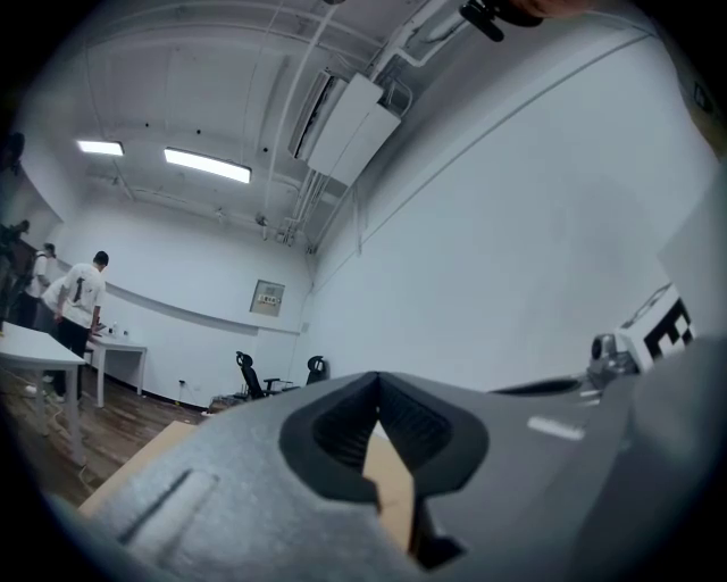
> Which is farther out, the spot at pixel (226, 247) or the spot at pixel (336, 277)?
The spot at pixel (226, 247).
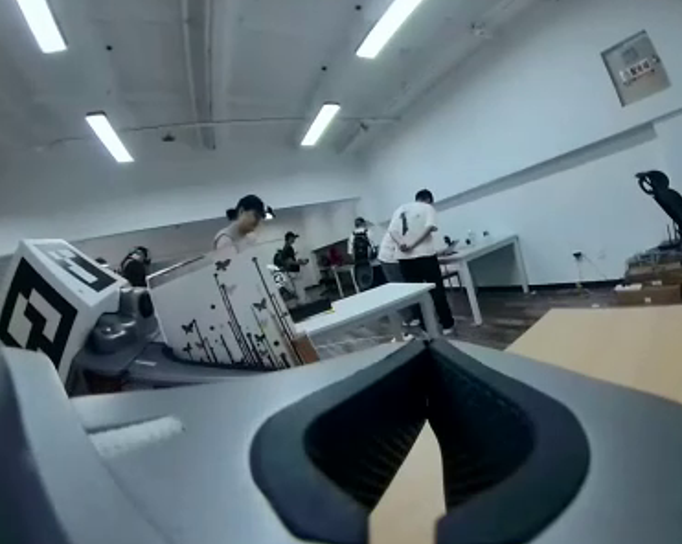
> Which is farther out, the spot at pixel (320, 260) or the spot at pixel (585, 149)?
The spot at pixel (320, 260).
